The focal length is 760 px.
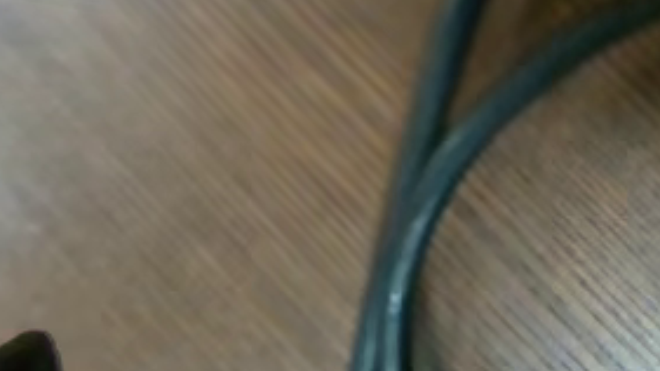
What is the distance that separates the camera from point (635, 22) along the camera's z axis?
0.095m

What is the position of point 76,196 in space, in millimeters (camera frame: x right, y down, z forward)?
(-49, 2, 155)

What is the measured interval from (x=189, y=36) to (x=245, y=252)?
40 mm

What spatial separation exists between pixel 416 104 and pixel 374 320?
3.6cm

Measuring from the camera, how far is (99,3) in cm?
13.8

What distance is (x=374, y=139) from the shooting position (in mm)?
122

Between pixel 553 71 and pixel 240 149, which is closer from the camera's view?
pixel 553 71

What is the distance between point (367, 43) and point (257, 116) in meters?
0.025

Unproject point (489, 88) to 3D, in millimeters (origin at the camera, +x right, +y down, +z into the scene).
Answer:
(23, -14, 106)

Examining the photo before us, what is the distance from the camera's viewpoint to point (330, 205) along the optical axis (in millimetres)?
130

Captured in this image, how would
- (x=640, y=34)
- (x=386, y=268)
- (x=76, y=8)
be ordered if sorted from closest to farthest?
(x=640, y=34)
(x=386, y=268)
(x=76, y=8)

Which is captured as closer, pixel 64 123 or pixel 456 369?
pixel 456 369

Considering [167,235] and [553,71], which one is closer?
[553,71]

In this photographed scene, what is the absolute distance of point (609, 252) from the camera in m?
0.111

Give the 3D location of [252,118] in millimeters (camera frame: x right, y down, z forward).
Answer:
(-13, -12, 131)

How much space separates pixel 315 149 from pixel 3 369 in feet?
0.189

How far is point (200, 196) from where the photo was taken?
0.141 metres

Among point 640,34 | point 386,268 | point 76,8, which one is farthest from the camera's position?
point 76,8

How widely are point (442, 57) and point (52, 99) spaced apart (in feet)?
0.264

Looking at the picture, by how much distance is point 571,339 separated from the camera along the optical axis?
118 millimetres

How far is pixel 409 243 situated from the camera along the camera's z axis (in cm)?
11.5

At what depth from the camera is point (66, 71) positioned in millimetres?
146

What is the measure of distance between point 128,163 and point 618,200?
0.290ft
